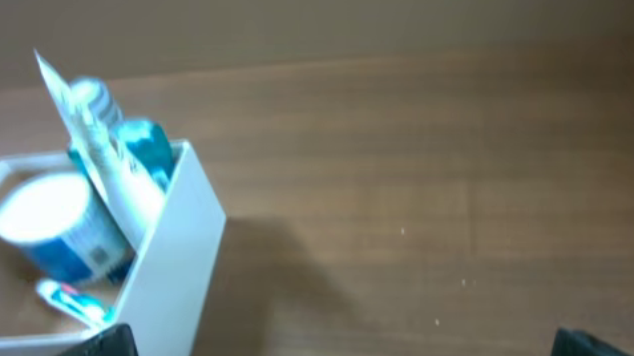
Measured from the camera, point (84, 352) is 7.9 cm away.
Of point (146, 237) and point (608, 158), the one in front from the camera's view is point (146, 237).
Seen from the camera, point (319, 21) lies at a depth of 63.4 cm.
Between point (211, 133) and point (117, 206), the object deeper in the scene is point (211, 133).
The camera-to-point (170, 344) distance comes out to 32.6 cm.
